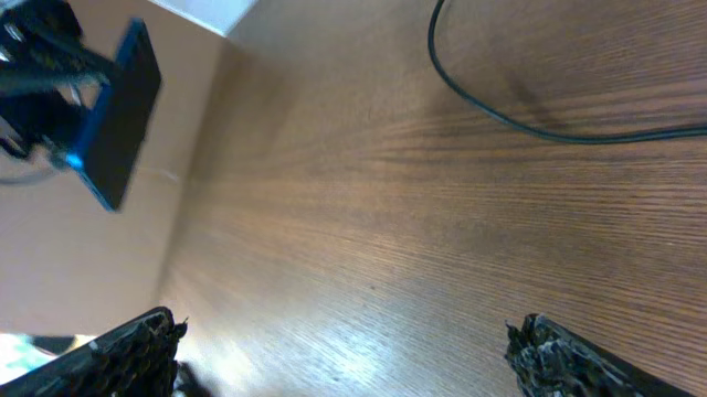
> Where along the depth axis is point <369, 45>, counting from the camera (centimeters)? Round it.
about 38 cm
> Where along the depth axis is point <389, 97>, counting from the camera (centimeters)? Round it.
about 33 cm
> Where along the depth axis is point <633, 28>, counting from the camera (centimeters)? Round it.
about 19 cm
